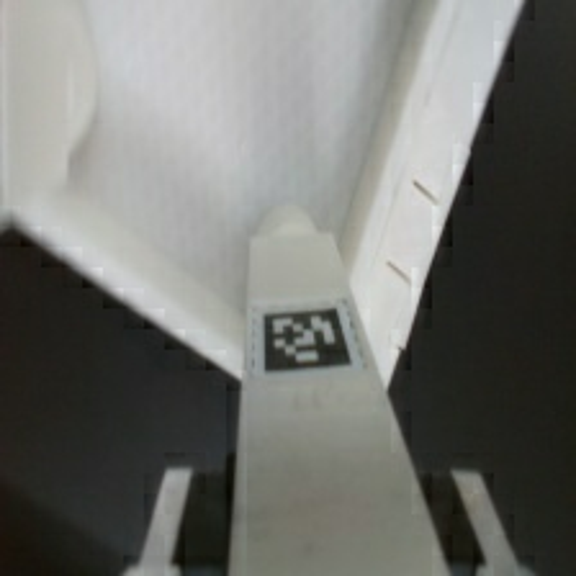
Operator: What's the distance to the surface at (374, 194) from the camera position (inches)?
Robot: That's 6.1 inches.
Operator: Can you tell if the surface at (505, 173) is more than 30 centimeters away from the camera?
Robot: No.
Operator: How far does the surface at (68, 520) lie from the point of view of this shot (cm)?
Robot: 19.6 centimeters.
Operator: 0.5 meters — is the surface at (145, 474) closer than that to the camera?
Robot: Yes.
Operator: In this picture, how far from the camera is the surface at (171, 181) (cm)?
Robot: Looks like 17.2 centimeters.
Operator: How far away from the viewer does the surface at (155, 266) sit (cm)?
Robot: Its depth is about 17.7 centimeters.
